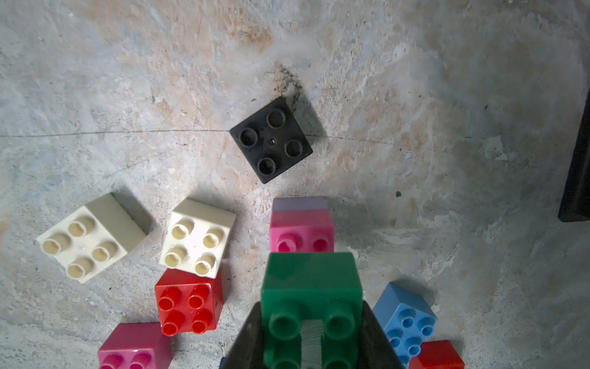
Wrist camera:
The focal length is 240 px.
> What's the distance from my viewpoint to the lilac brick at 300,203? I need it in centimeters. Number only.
14.4
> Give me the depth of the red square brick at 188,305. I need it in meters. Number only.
0.149
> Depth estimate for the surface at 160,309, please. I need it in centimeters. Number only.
14.2
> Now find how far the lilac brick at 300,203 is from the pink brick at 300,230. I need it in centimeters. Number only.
2.6
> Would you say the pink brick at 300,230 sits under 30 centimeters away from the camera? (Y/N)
Y
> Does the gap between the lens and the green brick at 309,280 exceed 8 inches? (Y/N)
N
